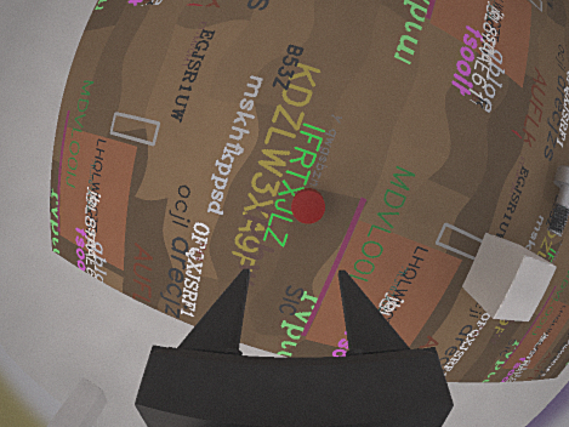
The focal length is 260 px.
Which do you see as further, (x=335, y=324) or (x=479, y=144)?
(x=335, y=324)

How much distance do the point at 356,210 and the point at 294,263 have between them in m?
0.063

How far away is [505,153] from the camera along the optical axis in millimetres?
156

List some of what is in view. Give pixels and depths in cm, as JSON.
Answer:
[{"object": "cap", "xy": [308, 205], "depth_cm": 17.1}, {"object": "bolt", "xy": [568, 191], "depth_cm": 13.1}, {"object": "cube", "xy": [507, 279], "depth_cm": 13.4}]

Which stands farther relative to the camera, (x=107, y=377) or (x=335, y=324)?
(x=107, y=377)

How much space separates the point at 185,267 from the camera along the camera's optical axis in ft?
0.678

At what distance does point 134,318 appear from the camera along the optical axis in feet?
4.581

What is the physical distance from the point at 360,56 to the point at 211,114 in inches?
4.55

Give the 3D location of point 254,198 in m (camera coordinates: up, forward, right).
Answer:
(0.011, 0.187, -0.022)

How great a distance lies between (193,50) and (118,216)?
6.10 inches

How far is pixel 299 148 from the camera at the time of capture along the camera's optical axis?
175 millimetres

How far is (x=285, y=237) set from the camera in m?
0.192

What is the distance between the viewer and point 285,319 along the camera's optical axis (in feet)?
0.690

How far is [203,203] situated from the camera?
191mm

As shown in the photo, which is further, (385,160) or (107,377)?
(107,377)

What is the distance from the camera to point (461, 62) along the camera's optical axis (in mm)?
144

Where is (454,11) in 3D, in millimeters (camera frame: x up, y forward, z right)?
(173, 132, 134)

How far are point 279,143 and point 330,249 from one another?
8.7 cm
